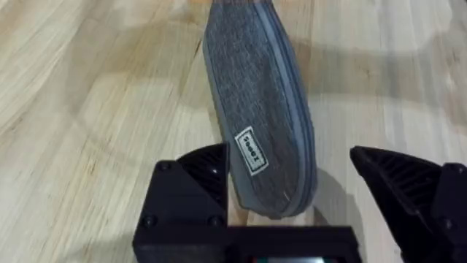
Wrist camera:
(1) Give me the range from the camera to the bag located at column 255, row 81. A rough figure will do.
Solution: Roughly 22 centimeters from the viewpoint.
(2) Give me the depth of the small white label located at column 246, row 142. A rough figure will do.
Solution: Around 22 centimeters.
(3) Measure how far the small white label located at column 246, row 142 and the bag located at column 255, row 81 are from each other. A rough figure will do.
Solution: About 5 centimeters.
